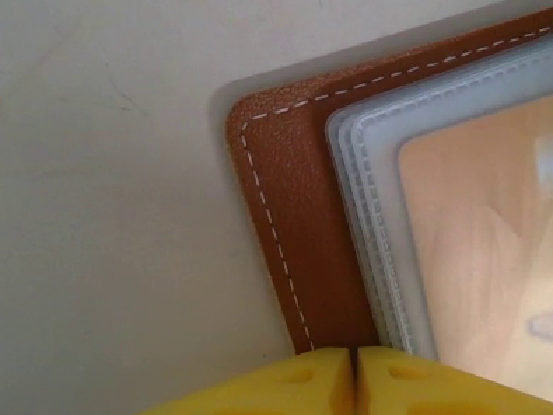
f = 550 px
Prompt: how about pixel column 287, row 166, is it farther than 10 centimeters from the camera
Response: no

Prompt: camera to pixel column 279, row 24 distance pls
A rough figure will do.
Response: 8 centimeters

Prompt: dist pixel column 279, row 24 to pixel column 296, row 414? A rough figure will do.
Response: 5 centimeters

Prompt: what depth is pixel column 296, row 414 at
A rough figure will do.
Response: 7 centimeters

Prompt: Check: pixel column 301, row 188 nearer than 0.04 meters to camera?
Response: no

